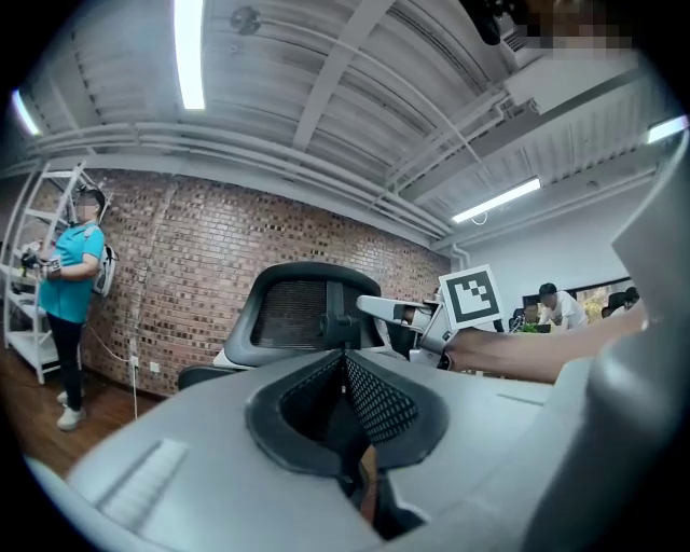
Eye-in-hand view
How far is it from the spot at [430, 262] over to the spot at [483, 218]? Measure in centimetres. 125.8 centimetres
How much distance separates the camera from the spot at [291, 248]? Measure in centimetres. 170.7 centimetres
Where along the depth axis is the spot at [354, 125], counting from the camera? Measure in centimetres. 136.9 centimetres
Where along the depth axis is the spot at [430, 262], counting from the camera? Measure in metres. 2.924 metres
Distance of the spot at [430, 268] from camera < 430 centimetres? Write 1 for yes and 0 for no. 1
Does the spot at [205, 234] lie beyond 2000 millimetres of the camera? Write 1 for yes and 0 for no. 0
